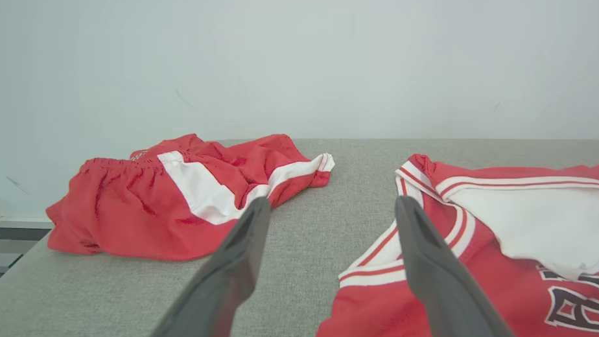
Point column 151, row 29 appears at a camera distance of fifty-three centimetres.
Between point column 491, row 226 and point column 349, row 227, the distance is eleven centimetres.
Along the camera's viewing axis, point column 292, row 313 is twenty centimetres out.
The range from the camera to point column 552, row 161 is thirty-three centimetres.
